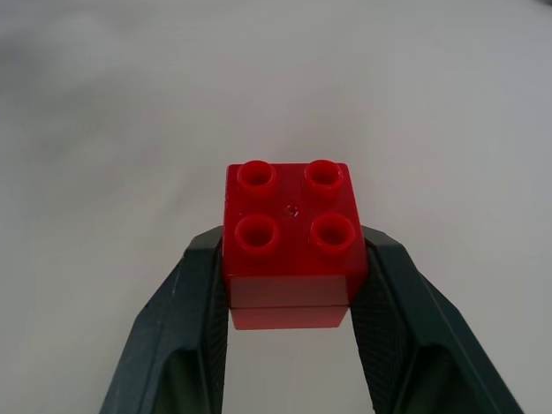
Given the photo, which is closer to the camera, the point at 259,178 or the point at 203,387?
the point at 203,387

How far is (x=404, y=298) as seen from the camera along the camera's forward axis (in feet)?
0.207

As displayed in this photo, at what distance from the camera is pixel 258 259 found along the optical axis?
0.240 feet

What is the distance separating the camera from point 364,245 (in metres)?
0.077

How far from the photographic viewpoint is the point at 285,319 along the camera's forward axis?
9.1cm

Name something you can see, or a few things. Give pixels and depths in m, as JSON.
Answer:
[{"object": "small red studded plastic brick", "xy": [291, 248], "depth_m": 0.075}]

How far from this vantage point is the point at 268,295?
79 mm

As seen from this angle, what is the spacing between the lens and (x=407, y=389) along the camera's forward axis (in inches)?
2.46

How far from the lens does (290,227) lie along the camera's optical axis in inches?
3.06

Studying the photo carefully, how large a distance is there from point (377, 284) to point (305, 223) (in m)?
0.020

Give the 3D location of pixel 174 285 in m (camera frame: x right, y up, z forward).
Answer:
(-0.019, -0.015, 0.066)

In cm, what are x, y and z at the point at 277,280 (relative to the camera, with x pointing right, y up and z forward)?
(0.0, -1.5, 7.3)

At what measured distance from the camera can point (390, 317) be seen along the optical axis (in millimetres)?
63

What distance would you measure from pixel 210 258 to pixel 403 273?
39 millimetres

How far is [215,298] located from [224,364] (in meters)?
0.021

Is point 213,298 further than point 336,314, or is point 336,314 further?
point 336,314

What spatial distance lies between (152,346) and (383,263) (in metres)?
0.046
